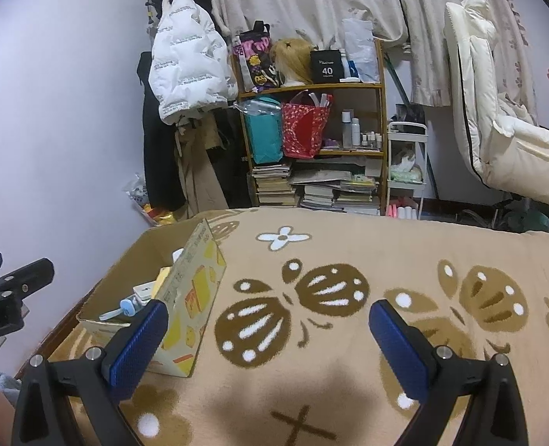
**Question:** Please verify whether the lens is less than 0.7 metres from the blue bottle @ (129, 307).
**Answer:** Yes

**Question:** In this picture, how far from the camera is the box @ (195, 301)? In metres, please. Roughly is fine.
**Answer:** 0.31 metres

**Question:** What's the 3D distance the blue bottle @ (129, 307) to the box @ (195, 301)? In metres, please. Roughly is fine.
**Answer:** 0.11 metres

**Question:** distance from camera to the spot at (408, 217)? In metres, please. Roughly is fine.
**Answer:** 1.10 metres

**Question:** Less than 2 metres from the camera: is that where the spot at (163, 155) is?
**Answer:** Yes

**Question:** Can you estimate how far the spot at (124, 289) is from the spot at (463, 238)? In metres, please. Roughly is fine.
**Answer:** 0.69 metres

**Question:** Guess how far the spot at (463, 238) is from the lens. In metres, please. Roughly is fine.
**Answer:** 0.42 metres

